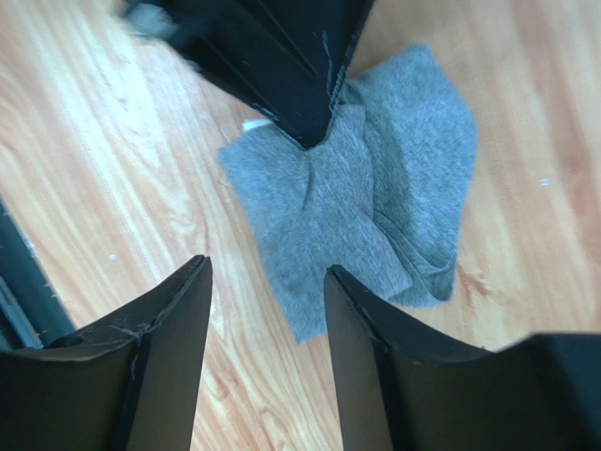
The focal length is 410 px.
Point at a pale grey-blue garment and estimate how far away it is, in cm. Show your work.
Pixel: (352, 202)
Opposite edges: (256, 243), (474, 155)
Span in the image = √((474 - 256)² + (243 - 155)²) = 235 px
Real span ≈ 10.2 cm
Depth = focal length × real span / span in the image = 410 × 10.2 / 235 = 17.8 cm
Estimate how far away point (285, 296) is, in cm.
17.8
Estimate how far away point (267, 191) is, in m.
0.173
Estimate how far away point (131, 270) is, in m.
0.211
